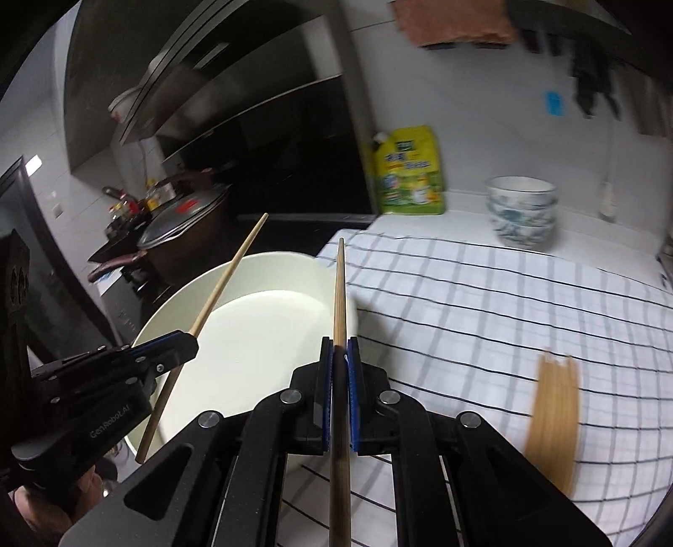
closer to viewer point <513, 431> vs point <432, 367>	Point <513, 431>.
point <507, 400> compared to point <353, 167>, nearer	Point <507, 400>.
point <395, 120> distance from lens	16 inches.
depth of point <123, 327>	18 inches.
distance camera to point <450, 160>	16 inches.
